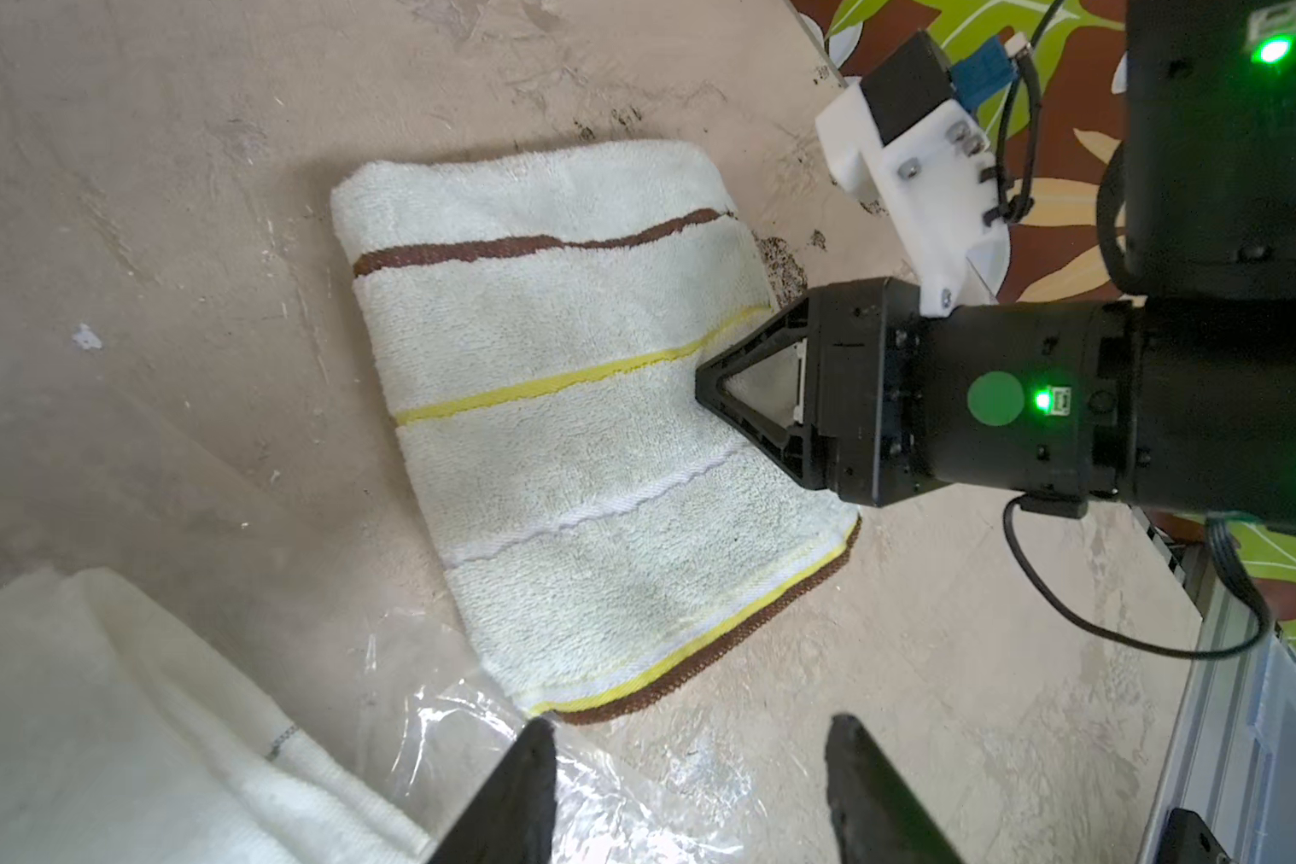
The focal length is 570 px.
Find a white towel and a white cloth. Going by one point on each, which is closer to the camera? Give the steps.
White towel: pixel (555, 279), depth ~ 23.1 cm
White cloth: pixel (117, 802), depth ~ 13.2 cm
Compare the depths: 13.2 < 23.1
Answer: white cloth
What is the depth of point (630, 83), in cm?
31.2
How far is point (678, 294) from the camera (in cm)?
26.0
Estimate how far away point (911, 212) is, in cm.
19.4
